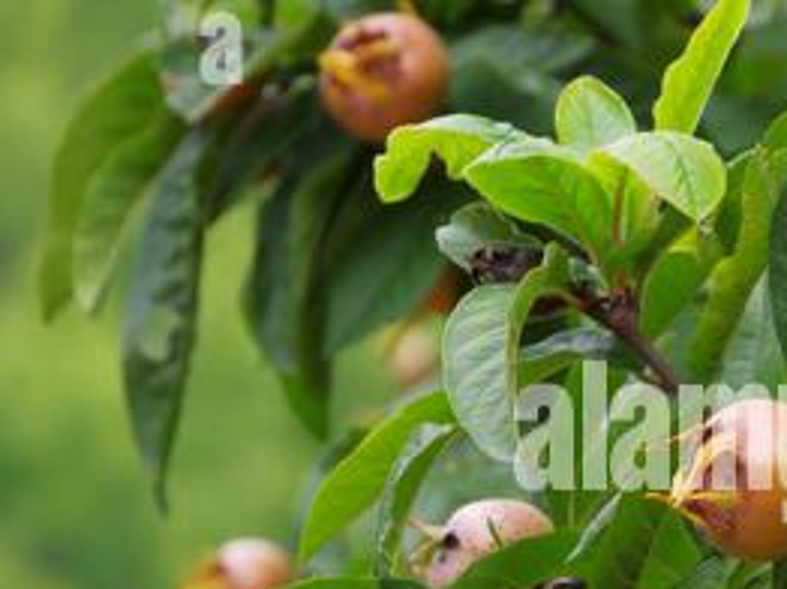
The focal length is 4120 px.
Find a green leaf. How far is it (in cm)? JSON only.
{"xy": [163, 305], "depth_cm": 110.2}
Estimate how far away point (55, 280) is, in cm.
116.2
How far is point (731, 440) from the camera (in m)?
0.727
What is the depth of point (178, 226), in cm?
109.9
